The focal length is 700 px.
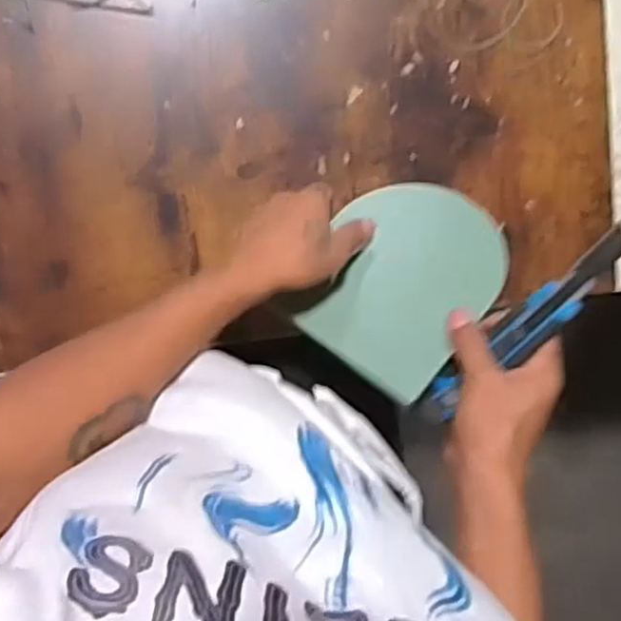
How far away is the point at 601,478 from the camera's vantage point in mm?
1780

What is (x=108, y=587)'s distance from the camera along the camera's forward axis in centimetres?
23.4

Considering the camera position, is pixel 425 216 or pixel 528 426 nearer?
pixel 528 426

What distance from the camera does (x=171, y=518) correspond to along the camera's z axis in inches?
11.07

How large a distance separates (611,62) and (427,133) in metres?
0.170

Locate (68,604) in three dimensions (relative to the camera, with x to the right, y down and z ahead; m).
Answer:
(-0.080, 0.096, 0.221)

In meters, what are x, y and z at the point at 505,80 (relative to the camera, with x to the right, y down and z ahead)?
(0.162, -0.198, 0.624)

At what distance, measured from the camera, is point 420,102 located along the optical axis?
618 mm

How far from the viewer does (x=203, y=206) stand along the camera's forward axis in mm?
607

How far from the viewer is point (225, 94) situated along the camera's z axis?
23.43 inches

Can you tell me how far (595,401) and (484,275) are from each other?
132.6 centimetres

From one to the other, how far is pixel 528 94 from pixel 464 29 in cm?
7.9

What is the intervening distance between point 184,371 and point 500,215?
332mm

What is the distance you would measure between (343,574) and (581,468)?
5.423ft

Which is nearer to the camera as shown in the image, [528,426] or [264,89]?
[528,426]

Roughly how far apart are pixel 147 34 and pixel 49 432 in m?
0.352

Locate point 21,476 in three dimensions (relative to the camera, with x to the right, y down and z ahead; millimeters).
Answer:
(-165, 94, 380)

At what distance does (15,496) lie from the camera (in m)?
0.377

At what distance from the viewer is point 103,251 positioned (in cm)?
59.6

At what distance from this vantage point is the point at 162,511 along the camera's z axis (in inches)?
11.31
